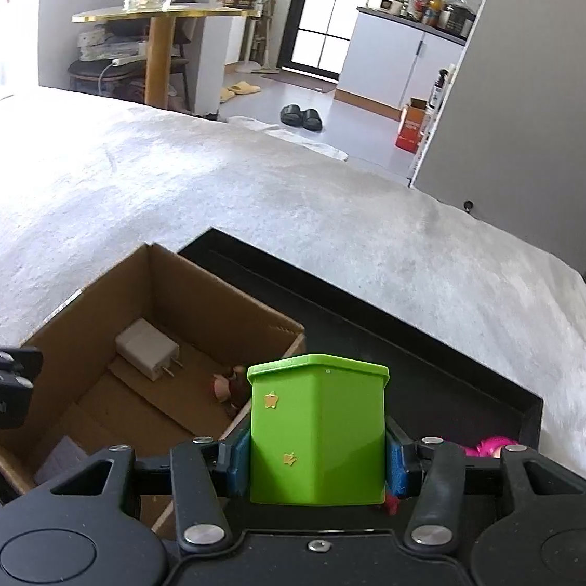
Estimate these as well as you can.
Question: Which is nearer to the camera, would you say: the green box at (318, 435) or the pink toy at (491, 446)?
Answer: That would be the green box.

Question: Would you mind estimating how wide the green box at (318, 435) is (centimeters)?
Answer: 3.9 cm, roughly.

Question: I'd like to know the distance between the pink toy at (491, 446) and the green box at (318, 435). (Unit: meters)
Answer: The distance is about 0.253 m.

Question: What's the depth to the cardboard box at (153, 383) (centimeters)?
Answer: 28.4 cm, roughly.

